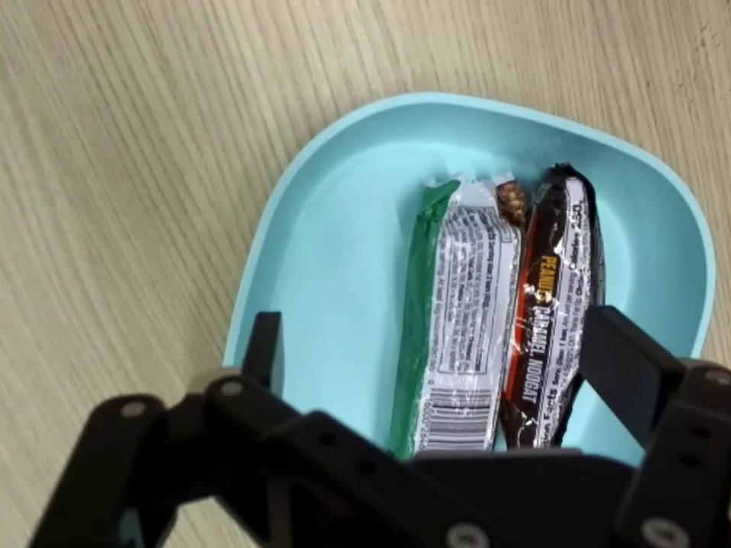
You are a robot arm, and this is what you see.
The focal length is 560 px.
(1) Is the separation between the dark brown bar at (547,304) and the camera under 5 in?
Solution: No.
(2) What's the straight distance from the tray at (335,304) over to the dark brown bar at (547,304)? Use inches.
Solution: Around 3 in.
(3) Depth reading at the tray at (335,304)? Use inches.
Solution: Around 9 in.
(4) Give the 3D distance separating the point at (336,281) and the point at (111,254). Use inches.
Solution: Around 3 in.
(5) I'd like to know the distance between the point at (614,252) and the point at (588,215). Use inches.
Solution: Around 2 in.
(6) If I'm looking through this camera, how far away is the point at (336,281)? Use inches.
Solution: Around 9 in.
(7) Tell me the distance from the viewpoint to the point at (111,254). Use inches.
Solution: Around 8 in.
